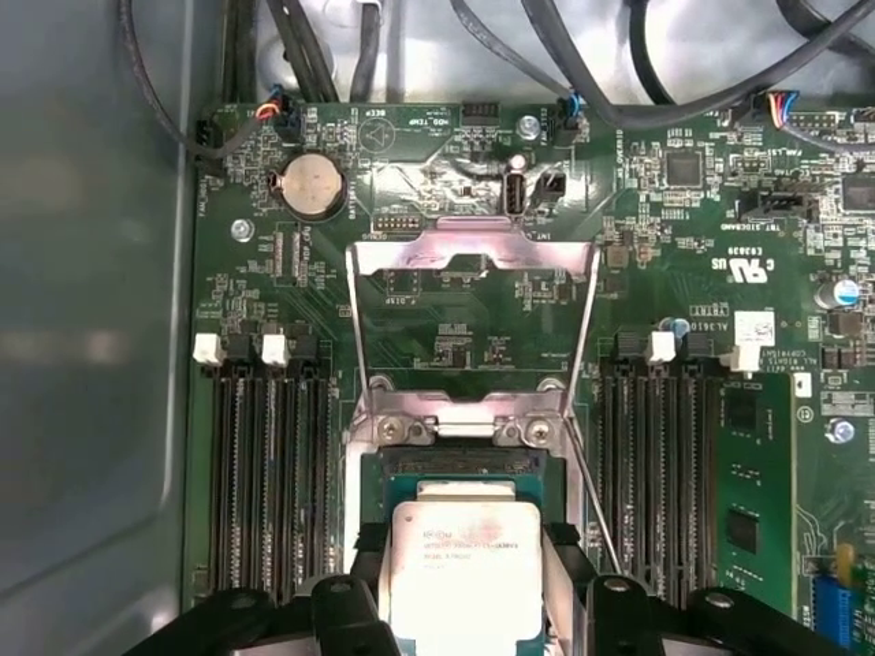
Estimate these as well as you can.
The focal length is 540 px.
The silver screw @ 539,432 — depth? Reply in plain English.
The camera is 0.169 m from the silver screw @ 539,432.
